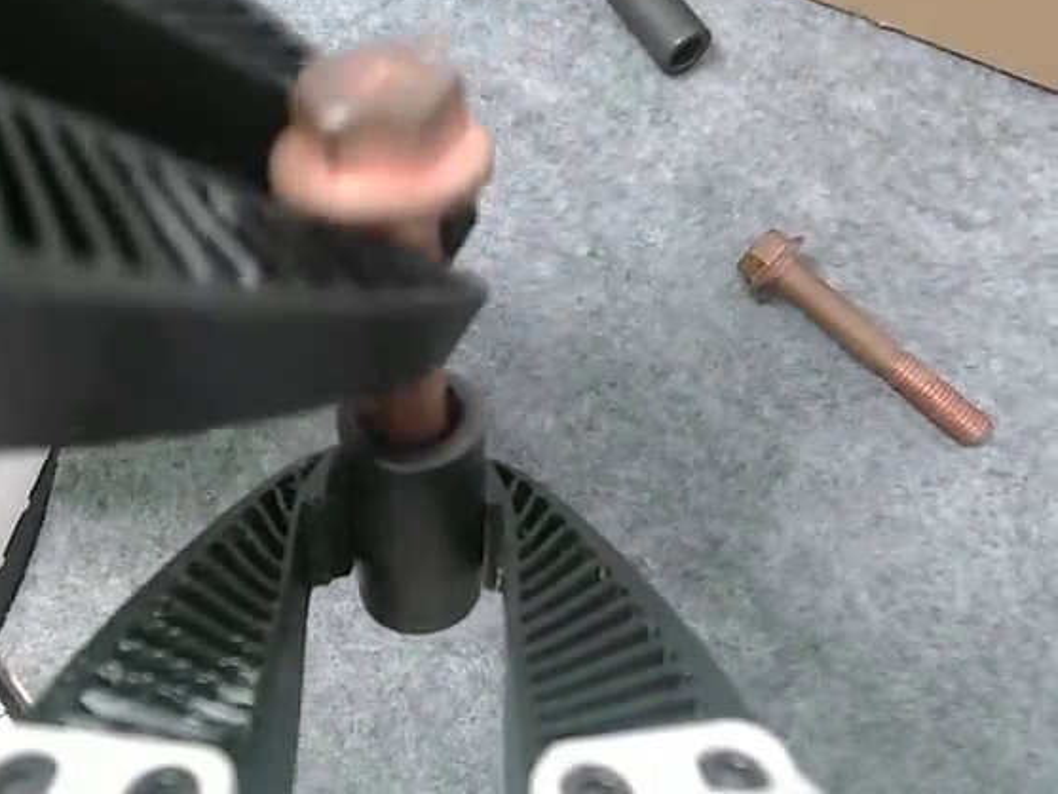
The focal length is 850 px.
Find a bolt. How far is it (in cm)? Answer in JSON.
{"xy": [774, 270], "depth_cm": 22.8}
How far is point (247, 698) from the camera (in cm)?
8.3
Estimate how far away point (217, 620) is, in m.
0.093
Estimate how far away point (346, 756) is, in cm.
20.4
